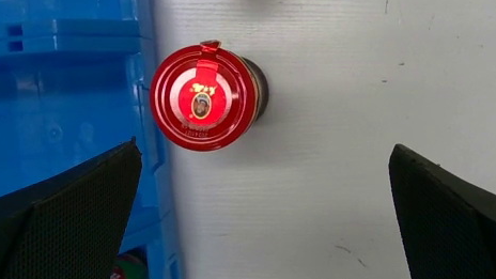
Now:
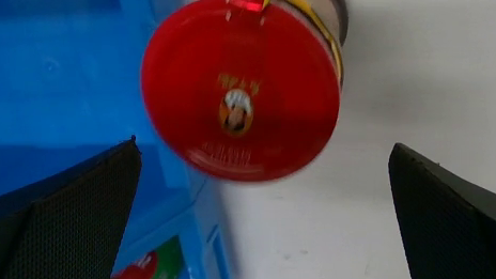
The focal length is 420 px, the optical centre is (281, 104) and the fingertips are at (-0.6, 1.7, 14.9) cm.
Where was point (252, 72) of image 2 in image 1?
[211, 82]
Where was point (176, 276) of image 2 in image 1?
out of view
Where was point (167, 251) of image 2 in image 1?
[132, 267]
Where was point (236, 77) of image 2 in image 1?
[202, 85]
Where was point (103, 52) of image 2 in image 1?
[99, 121]
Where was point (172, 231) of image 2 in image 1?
[144, 238]
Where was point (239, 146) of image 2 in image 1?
[203, 124]
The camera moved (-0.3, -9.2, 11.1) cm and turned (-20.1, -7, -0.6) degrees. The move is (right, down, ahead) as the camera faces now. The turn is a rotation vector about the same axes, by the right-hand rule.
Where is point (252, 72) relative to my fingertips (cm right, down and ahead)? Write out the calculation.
Same point in image 1: (211, 82)
Lens distortion: small
Without the rotation = (211, 82) rotated by (20.1, 7, 0.6) degrees = (261, -74)
Parallax in y = -74 - 72 = -146 px
Pixels from centre = -74 - 104 = -178 px
Depth = (focal length * move down - pixels from centre * move ahead) / parallax = (420 * (-9.2) - (-178) * 11.1) / (-146) = (-3864 - (-1975.8)) / (-146) = -1888.2 / (-146) = 12.9 cm
Right of the camera = (x - centre x) * depth / focal length = (252 - 281) * 12.9 / 420 = -0.9 cm
Down from the camera = (y - centre y) * depth / focal length = (72 - 104) * 12.9 / 420 = -1.0 cm
Offset = (right, down, depth) - fingertips = (-0.9, -1.0, 12.9) - (-0.6, 1.7, 14.9) = (-0.3, -2.7, -2.0) cm
Would closing now pinch that exact spot? no
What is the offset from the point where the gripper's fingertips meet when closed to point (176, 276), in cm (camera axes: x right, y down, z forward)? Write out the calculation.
Same point in image 1: out of view, so can't triangulate
Depth by eye ≈ 29.3 cm
Right of the camera = (x - centre x) * depth / focal length = (176 - 281) * 29.3 / 420 = -7.3 cm
Down from the camera = (y - centre y) * depth / focal length = (276 - 104) * 29.3 / 420 = 12.0 cm
Offset = (right, down, depth) - fingertips = (-7.3, 12.0, 29.3) - (-0.6, 1.7, 14.9) = (-6.7, 10.3, 14.4) cm
Would closing now pinch that exact spot? no
